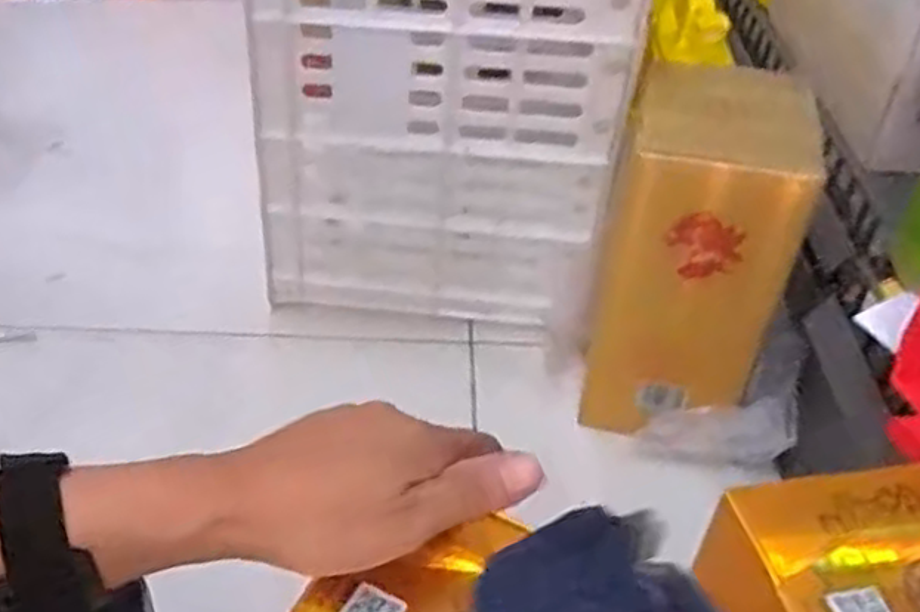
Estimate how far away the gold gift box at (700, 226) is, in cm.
75.9
